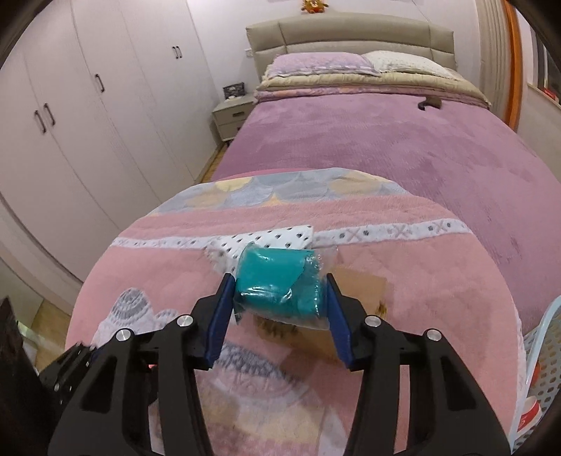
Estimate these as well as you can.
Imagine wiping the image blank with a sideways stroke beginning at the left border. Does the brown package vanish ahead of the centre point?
no
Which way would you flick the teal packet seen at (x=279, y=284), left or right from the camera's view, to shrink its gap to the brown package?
right
